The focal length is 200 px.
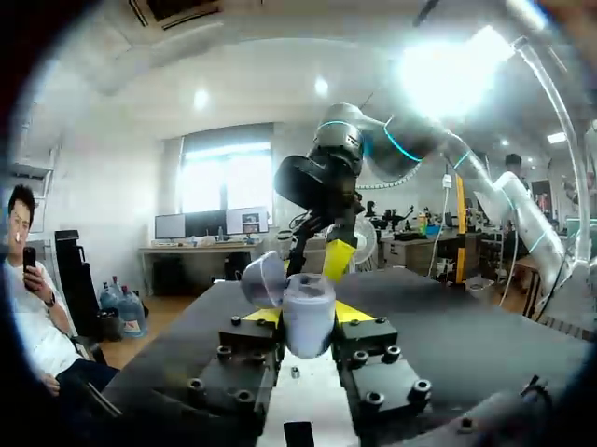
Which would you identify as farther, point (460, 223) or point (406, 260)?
point (406, 260)

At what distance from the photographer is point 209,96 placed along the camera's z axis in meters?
1.84

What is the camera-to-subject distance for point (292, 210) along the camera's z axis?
2.89m

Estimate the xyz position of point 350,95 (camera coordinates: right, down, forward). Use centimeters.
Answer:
(58.3, -180.6, 219.0)

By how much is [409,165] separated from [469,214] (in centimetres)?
198.0

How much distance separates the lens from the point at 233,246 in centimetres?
199.6

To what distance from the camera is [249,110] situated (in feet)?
7.71

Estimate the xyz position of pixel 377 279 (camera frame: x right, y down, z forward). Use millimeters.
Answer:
(219, 164, 575)

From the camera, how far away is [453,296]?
1.135 ft

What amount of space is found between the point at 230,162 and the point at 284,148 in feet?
2.97

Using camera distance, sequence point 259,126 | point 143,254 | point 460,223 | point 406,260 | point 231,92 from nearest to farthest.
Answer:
point 460,223 → point 406,260 → point 231,92 → point 143,254 → point 259,126

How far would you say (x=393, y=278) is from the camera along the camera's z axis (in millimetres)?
558

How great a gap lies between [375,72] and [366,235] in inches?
78.56

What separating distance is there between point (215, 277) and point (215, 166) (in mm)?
1765

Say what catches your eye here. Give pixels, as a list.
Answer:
- case (308, 302)

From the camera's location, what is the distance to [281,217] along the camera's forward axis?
2891 mm

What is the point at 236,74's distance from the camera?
1583mm

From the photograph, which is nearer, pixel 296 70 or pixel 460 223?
pixel 460 223
